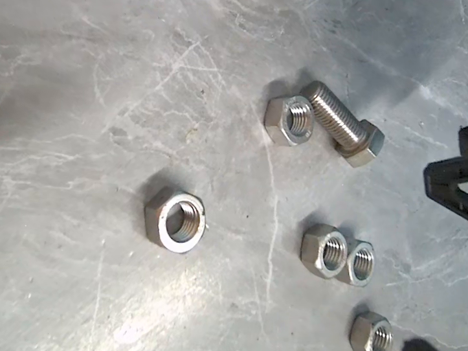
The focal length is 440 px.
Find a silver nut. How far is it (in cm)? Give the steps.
Position in the image: (173, 210)
Edge pixels: (146, 206), (203, 233)
Apparent span = √((203 − 146)² + (233 − 206)²) = 63 px
Actual span ≈ 2.8 cm
Distance from the camera = focal length × actual span ÷ apparent span = 440 × 2.8 ÷ 63 = 19.6 cm
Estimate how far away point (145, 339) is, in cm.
18.6
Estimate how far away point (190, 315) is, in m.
0.20
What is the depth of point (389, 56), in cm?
28.1
